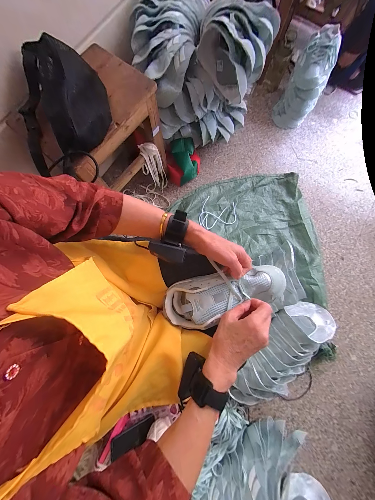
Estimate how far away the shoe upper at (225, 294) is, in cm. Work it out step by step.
Opposite edges: (165, 315), (282, 271)
Actual span ≈ 26.7 cm
Span in pixels = sqrt((282 - 165)^2 + (315 - 271)^2) = 125 px
Focal length ≈ 180 px
Distance from the camera = focal length * actual span / span in pixels = 180 * 26.7 / 125 = 38.4 cm
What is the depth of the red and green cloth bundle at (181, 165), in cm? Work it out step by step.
Opposite edges: (181, 138), (180, 186)
Actual span ≈ 23.6 cm
Span in pixels = sqrt((181 - 180)^2 + (186 - 138)^2) = 48 px
Distance from the camera = focal length * actual span / span in pixels = 180 * 23.6 / 48 = 88.5 cm
